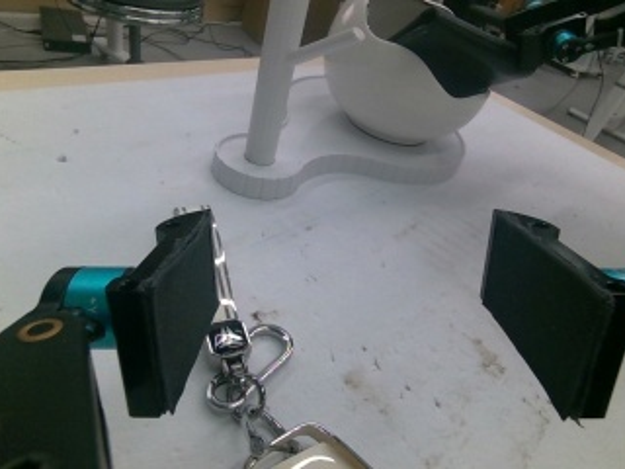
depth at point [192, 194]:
9.9in
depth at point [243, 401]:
6.1in
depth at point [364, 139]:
13.2in
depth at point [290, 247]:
9.4in
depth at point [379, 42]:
11.0in
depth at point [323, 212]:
10.7in
